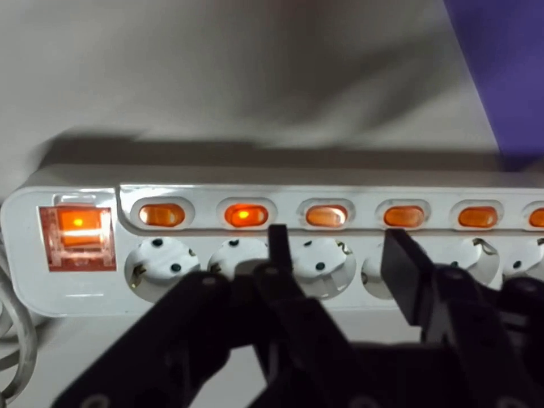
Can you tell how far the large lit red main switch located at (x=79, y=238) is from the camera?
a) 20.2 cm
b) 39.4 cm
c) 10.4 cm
a
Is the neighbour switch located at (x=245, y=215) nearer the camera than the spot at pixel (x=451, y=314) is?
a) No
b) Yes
a
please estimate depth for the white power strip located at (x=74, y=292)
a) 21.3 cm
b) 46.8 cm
a
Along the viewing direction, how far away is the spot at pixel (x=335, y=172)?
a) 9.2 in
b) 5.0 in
a
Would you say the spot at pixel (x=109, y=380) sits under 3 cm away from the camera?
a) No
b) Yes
a
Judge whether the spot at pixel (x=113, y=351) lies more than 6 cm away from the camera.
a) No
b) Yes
b
